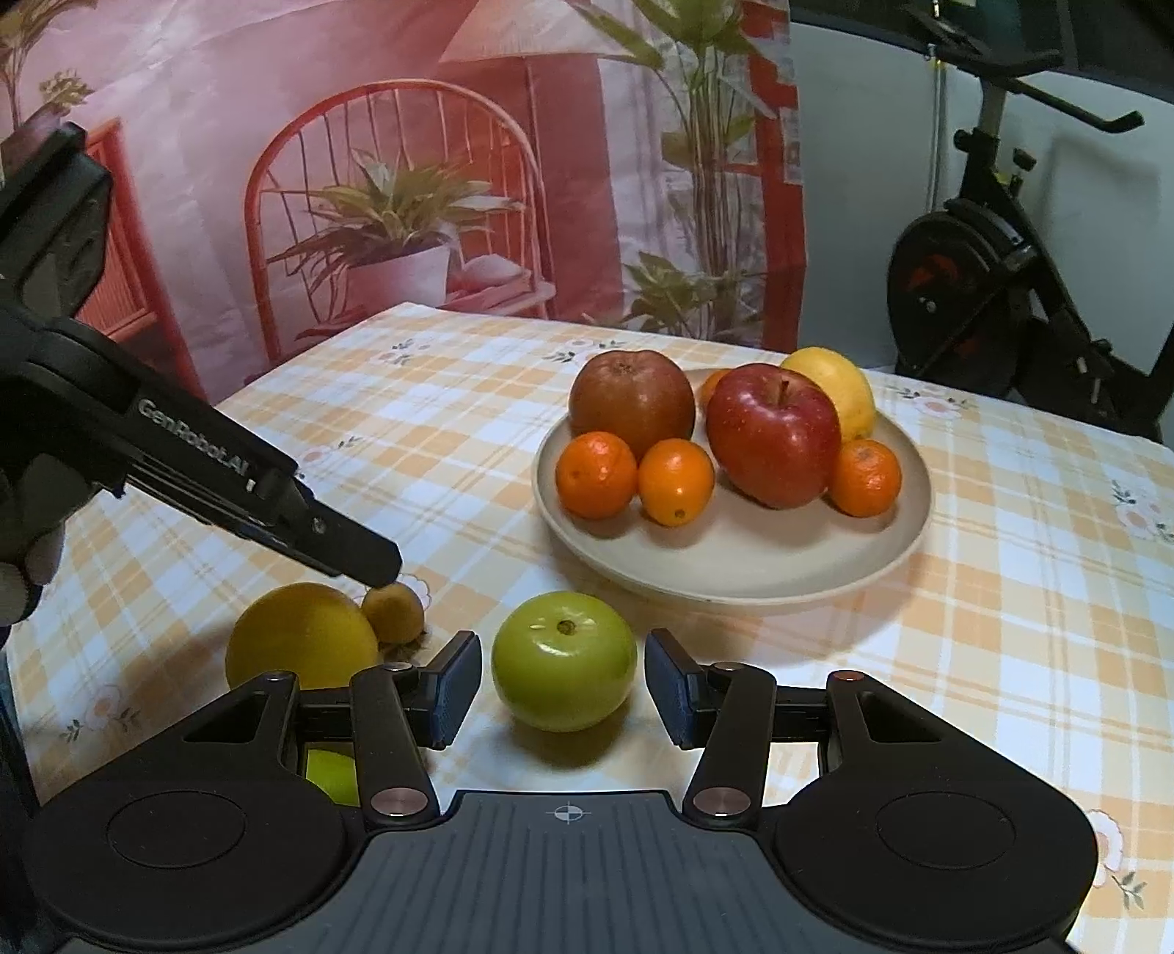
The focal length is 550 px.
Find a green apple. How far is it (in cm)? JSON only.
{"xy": [563, 661], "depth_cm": 13.5}
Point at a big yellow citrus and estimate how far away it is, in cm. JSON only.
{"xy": [301, 635], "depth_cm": 16.6}
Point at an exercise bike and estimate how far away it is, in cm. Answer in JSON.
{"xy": [976, 279], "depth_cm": 84.1}
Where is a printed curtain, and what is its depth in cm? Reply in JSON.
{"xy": [412, 184], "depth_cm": 60.6}
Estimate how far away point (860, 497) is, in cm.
22.4
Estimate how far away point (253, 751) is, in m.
0.061
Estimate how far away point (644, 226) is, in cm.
76.1
